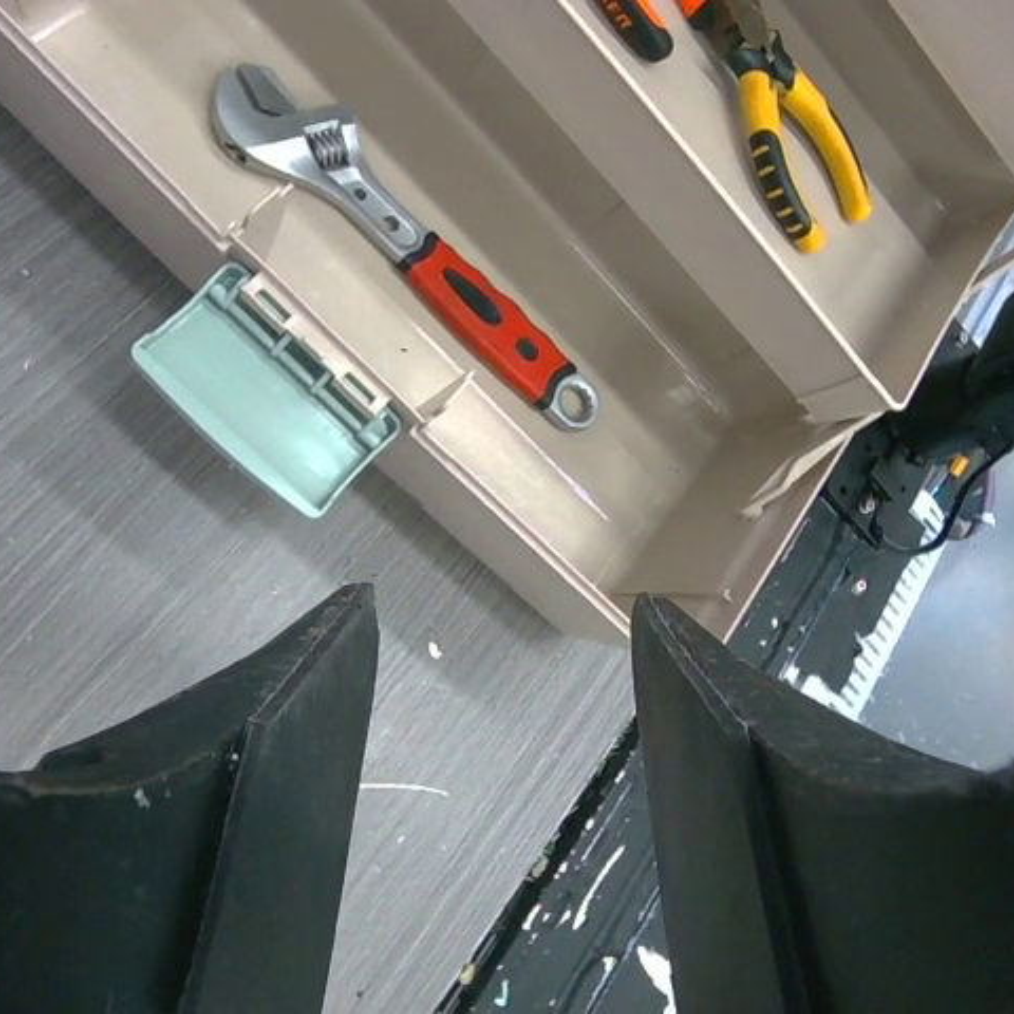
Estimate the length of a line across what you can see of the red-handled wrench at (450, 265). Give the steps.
Real size: about 23.9 cm
Edges: (220, 77), (589, 380)
Size in pixels = sqrt((589 - 220)^2 + (380 - 77)^2) = 477 px
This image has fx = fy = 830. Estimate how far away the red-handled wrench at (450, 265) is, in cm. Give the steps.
Distance = focal length * real size / size in pixels = 830 * 23.9 / 477 = 41.6 cm
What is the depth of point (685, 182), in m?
0.33
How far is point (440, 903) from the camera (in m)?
0.41
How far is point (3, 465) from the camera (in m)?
0.35
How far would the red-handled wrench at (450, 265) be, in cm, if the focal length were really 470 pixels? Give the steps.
Distance = focal length * real size / size in pixels = 470 * 23.9 / 477 = 23.5 cm
